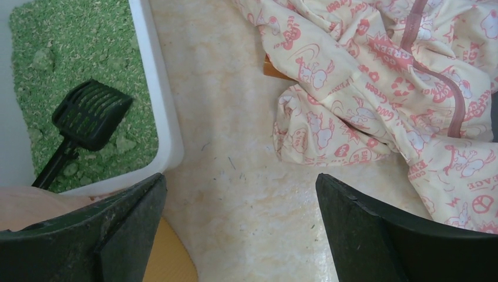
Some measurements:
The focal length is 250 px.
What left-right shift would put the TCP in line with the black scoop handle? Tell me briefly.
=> Just about 29.8 centimetres to the left.
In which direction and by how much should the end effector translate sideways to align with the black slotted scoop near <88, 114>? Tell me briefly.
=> 25.9 centimetres to the left, approximately.
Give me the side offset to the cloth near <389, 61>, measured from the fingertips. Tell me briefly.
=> Estimate: 19.0 centimetres to the right.
